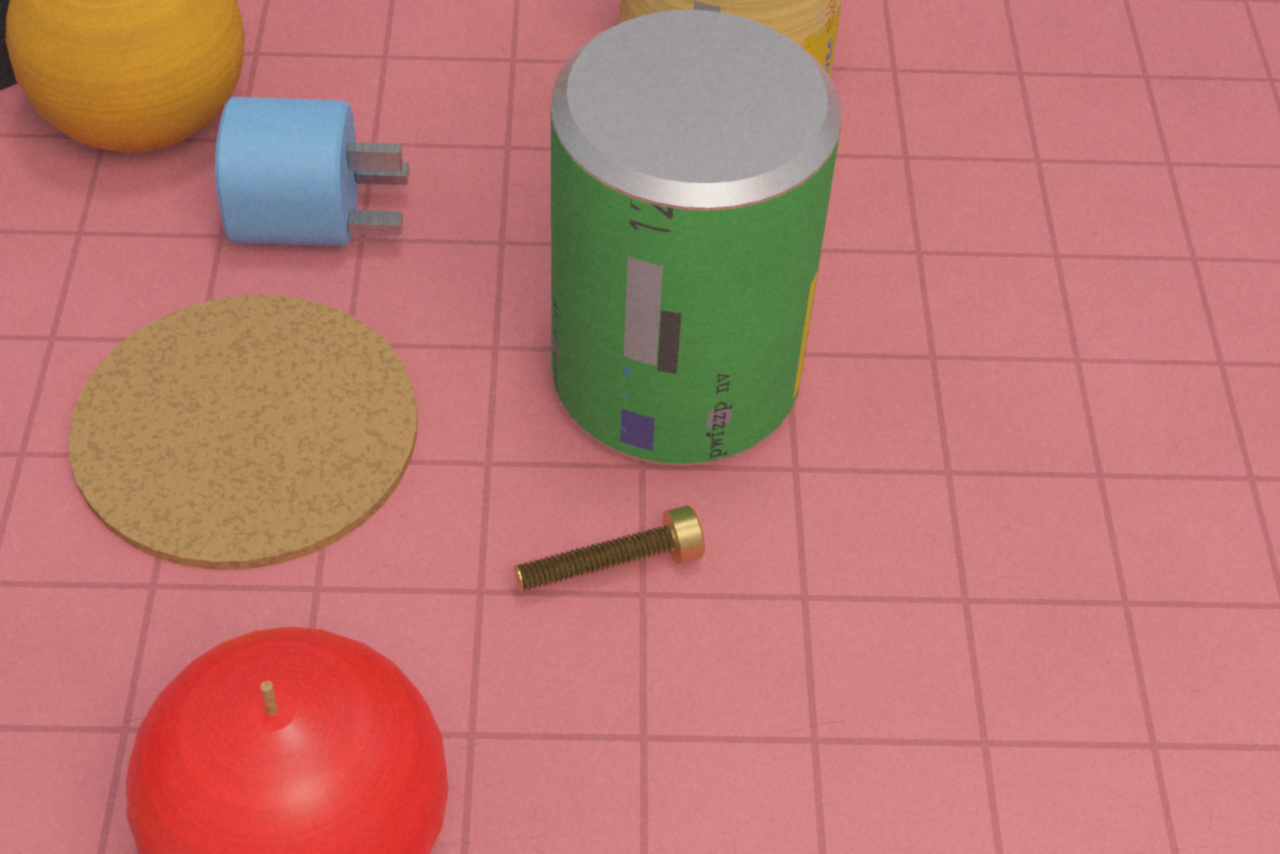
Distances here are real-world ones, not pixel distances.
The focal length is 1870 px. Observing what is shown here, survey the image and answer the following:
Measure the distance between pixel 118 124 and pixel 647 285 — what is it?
0.651 feet

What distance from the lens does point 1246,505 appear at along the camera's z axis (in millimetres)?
534

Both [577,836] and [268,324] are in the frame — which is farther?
[268,324]

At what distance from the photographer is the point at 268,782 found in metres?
0.396

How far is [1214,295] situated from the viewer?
1.923 ft

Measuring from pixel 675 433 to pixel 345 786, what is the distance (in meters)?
0.159

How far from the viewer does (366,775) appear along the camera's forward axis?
403 millimetres

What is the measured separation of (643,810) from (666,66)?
0.618 feet

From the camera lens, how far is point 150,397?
54.0 centimetres

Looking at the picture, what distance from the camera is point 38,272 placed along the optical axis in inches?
22.61

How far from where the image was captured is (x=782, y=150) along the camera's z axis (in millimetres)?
459

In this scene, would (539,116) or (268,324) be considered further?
(539,116)

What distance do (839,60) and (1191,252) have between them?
139 millimetres

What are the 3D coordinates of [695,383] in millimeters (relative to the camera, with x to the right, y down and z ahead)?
(15, -12, 503)

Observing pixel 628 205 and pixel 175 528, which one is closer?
pixel 628 205

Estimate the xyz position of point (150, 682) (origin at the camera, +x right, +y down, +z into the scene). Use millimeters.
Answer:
(-127, 66, 485)

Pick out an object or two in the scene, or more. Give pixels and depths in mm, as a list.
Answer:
- bolt [622,550]: 504 mm
- plug [300,173]: 554 mm

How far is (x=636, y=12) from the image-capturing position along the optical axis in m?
0.607
